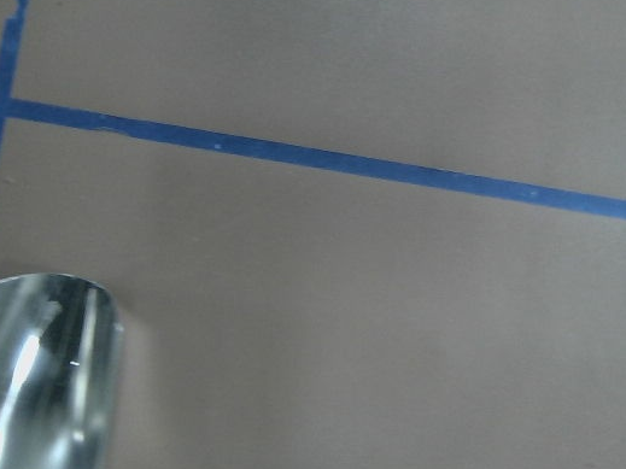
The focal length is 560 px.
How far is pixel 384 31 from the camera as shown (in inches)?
11.65

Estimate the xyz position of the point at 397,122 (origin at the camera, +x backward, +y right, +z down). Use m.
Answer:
(-0.296, 0.045, -0.060)

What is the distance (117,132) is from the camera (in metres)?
0.293

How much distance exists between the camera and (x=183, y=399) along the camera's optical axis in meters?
0.294

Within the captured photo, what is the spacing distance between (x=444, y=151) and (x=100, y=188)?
18.2 cm

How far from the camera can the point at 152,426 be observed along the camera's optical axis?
0.963 ft

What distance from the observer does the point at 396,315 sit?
29.6 centimetres

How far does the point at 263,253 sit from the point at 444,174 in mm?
105

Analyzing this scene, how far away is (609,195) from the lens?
0.298m

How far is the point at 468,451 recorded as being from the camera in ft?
0.973

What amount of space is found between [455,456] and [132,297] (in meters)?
0.191

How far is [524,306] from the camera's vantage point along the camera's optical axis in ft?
0.975

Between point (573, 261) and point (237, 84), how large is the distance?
204mm

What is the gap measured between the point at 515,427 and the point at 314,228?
0.500 ft

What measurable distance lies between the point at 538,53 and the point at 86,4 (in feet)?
0.791

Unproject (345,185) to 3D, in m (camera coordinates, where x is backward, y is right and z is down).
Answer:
(-0.295, 0.017, -0.026)

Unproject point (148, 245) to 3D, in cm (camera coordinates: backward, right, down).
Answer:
(-29.4, -8.5, 0.6)

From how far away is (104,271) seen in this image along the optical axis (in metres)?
0.293
